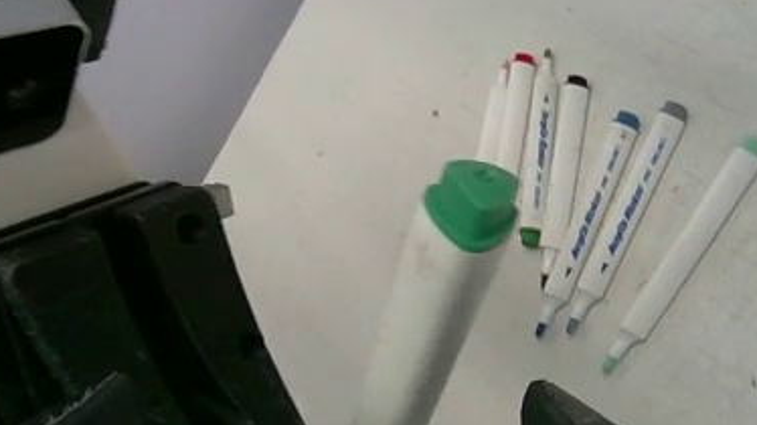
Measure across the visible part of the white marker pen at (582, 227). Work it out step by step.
Real size ~ 11.2 cm
Edges: (538, 337), (629, 114)
Size in pixels = sqrt((629 - 538)**2 + (337 - 114)**2) = 241 px
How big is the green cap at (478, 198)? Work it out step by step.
Real size ~ 1.1 cm
Edges: (444, 233), (507, 170)
Size in pixels = sqrt((507 - 444)**2 + (233 - 170)**2) = 89 px
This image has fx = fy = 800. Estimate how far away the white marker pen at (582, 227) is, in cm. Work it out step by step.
Distance = focal length * real size / size in pixels = 800 * 11.2 / 241 = 37.2 cm
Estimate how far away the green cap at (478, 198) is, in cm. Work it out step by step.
Distance = focal length * real size / size in pixels = 800 * 1.1 / 89 = 9.9 cm
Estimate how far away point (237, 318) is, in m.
0.192
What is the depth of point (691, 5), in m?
0.367
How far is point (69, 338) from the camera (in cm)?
16.9
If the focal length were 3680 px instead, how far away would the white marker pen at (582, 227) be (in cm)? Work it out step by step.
Distance = focal length * real size / size in pixels = 3680 * 11.2 / 241 = 171.0 cm
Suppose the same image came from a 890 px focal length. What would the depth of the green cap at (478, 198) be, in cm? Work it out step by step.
Distance = focal length * real size / size in pixels = 890 * 1.1 / 89 = 11.0 cm
